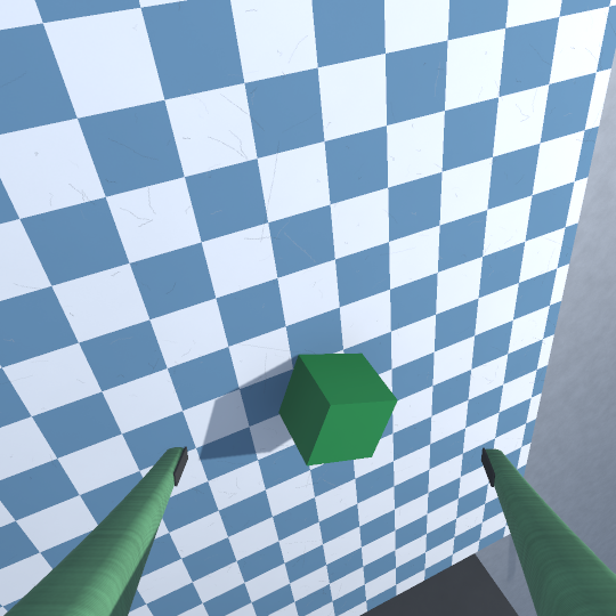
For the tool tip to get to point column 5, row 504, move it 18.0 centimeters to the left, 9.7 centimeters down and 9.4 centimeters forward.
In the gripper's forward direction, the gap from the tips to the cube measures 11.5 centimeters.
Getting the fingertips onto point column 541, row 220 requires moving 13.5 centimeters to the right, 3.2 centimeters up and 21.1 centimeters forward.
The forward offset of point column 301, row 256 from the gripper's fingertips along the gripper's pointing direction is 13.7 centimeters.
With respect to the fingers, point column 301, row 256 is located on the left.
